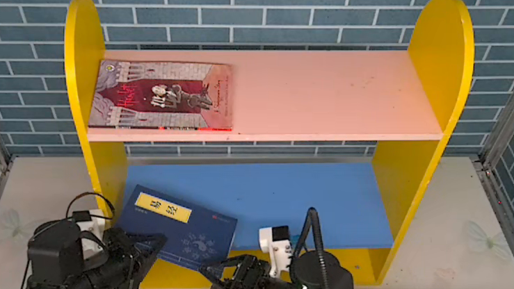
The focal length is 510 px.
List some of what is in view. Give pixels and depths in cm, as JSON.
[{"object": "illustrated red grey book", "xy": [165, 96], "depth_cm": 74.1}]
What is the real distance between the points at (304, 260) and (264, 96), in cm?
25.8
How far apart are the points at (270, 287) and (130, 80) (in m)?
0.364
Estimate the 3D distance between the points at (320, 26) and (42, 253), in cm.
71.5
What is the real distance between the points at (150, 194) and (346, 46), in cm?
51.3
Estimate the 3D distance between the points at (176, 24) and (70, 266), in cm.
58.1
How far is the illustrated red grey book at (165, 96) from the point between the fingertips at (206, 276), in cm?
27.8
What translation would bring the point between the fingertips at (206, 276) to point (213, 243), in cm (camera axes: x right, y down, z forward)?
0.8, -4.7, 5.5
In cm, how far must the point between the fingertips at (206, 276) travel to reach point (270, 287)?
11.4
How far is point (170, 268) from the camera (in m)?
0.794
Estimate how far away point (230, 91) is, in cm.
76.4
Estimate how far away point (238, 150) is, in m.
1.292
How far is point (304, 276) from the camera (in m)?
0.635
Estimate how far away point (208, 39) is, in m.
1.043
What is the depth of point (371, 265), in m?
1.040
